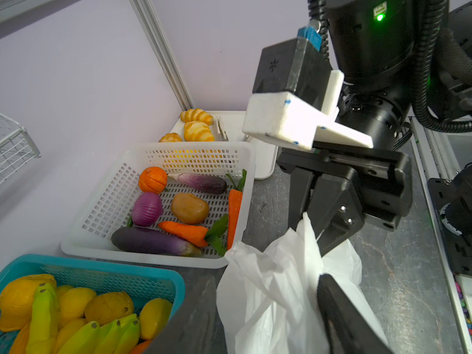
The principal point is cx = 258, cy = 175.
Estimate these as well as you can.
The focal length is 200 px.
How is the purple onion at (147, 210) positioned relative to the gripper's fingertips? Answer with x, y, z in centimetres, where the camera axes are x right, y down, z forward.
=> -25.3, 2.5, 34.6
